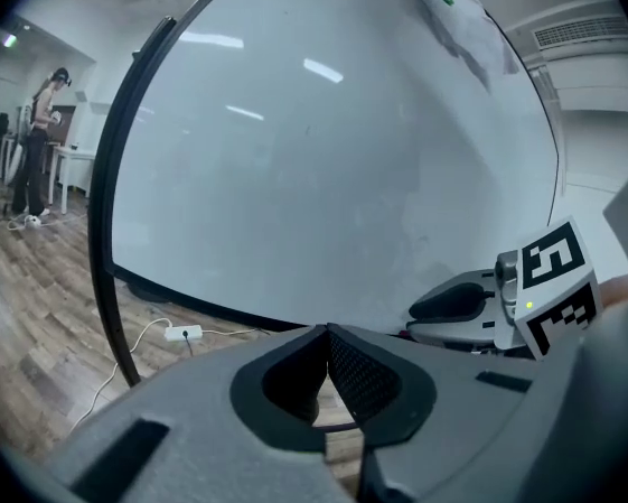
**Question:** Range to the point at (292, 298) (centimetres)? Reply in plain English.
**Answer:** From the lens, the point at (292, 298) is about 20.3 cm away.

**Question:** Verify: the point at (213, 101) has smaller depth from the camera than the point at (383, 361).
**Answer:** No

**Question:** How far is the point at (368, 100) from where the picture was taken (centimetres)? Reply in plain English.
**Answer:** The range from the camera to the point at (368, 100) is 13.6 cm.

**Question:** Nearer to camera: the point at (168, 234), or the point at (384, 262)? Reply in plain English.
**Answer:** The point at (168, 234) and the point at (384, 262) differ in depth, and the closer of them is the point at (168, 234).

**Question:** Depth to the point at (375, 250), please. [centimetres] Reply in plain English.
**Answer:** The point at (375, 250) lies at roughly 19.9 cm from the camera.

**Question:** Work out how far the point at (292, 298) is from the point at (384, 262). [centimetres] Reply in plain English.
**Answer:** Going straight from the point at (292, 298) to the point at (384, 262) covers 12.4 cm.

